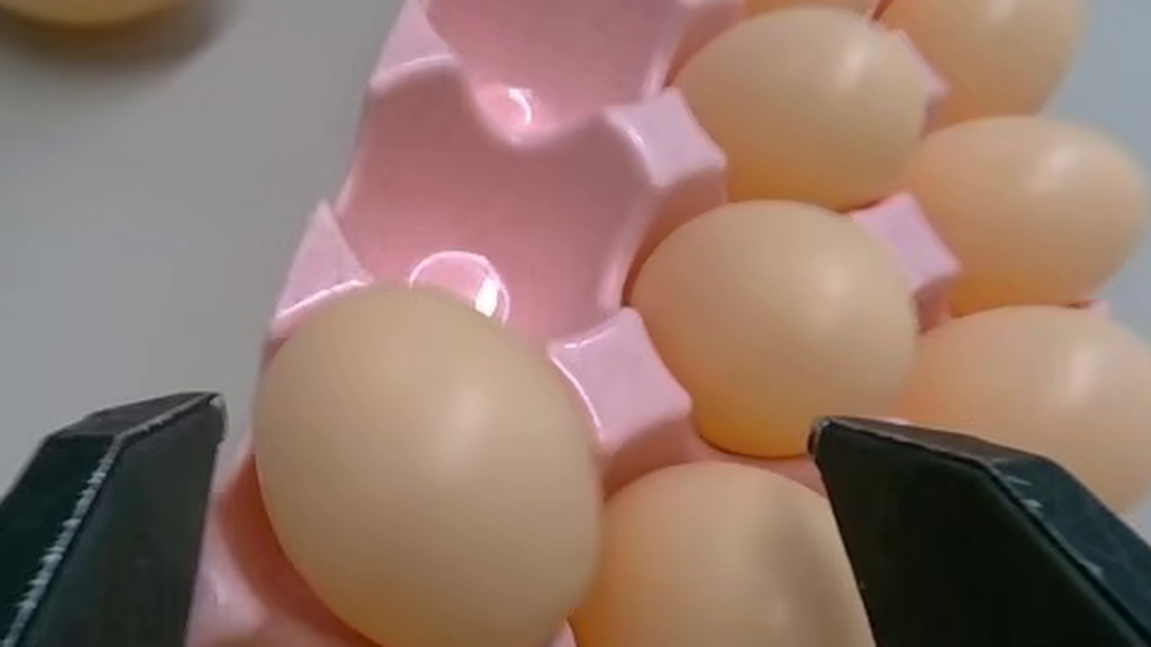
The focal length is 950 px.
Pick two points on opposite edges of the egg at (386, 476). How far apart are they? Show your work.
True size ≈ 4.0 cm
Endpoints: (259, 476), (599, 476)
Apparent size = 599 - 259 = 340 px
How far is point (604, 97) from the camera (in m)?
0.177
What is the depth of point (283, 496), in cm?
10.3
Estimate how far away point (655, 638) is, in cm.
11.1
